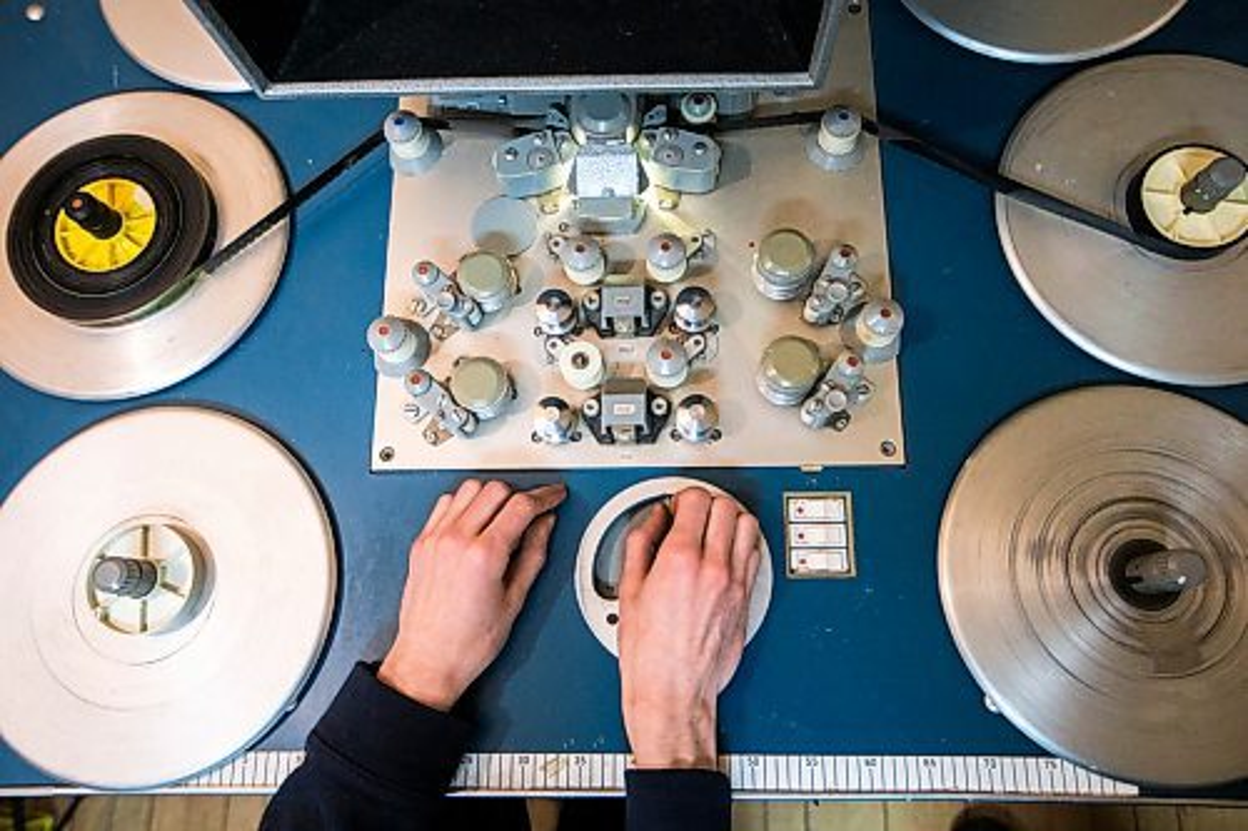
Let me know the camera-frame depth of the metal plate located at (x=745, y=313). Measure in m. Roughly 1.23 metres from the viewpoint.
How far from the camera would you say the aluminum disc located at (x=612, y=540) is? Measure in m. The aluminum disc located at (x=612, y=540) sits about 1.20 metres away.
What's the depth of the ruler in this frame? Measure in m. Somewhere near 1.14 metres.
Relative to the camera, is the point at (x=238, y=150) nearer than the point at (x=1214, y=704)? no
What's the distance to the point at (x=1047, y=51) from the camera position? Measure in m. I'd say 1.27 metres.
